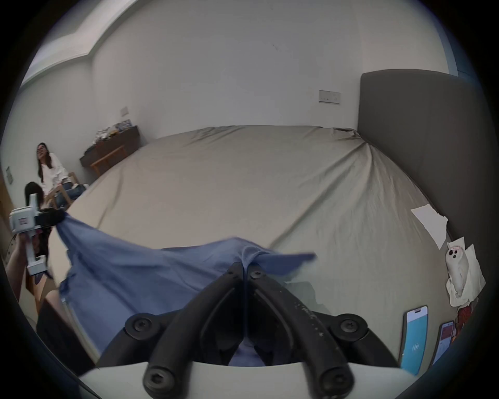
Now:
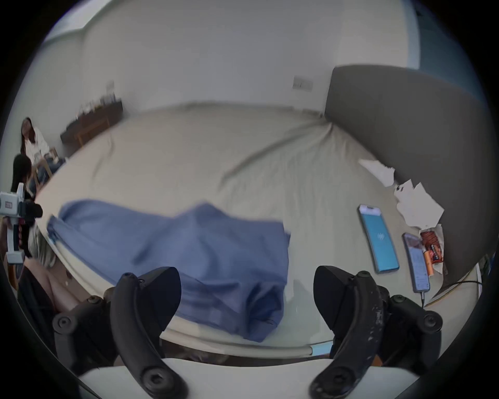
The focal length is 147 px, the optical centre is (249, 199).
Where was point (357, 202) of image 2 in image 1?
[407, 300]
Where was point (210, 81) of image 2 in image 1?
[226, 102]
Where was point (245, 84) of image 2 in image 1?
[265, 103]
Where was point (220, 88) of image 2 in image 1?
[238, 110]
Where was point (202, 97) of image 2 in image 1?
[220, 121]
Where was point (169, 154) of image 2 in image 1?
[168, 224]
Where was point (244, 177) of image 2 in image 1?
hidden
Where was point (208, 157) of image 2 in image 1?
[214, 238]
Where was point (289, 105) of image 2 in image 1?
[317, 124]
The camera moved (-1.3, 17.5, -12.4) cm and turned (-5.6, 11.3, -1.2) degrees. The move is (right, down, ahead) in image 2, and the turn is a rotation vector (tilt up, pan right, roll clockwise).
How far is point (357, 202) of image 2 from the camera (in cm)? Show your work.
In image 1: (407, 300)
Lens distortion: too large to triangulate
Depth by eye ≈ 31.3 cm
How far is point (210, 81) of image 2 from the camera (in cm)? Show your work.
In image 1: (226, 102)
Lens distortion: too large to triangulate
Depth by eye ≈ 102.8 cm
